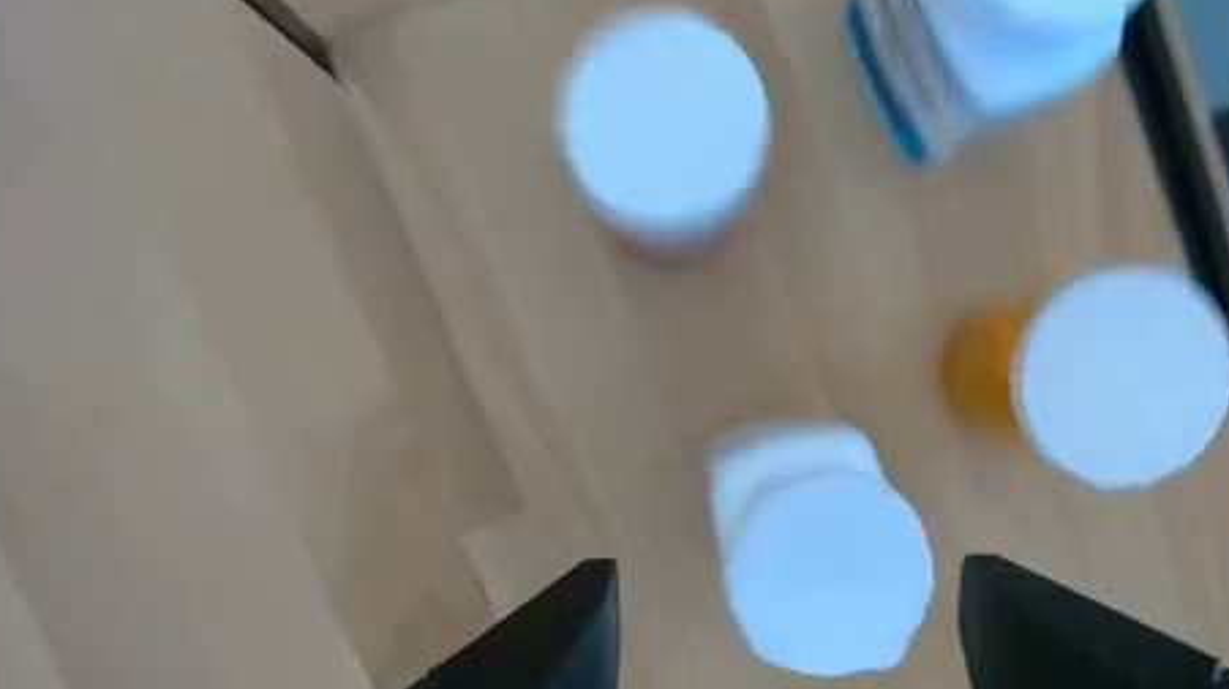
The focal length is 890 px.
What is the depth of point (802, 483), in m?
0.163
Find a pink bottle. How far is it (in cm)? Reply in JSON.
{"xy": [660, 121], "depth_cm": 16.0}
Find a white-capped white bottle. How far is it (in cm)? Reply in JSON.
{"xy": [827, 570], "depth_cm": 16.4}
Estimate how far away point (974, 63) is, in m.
0.178
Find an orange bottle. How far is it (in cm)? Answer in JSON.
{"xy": [1107, 379], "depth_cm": 17.9}
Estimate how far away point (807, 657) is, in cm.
16.6
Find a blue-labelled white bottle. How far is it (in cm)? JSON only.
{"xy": [990, 36], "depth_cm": 16.9}
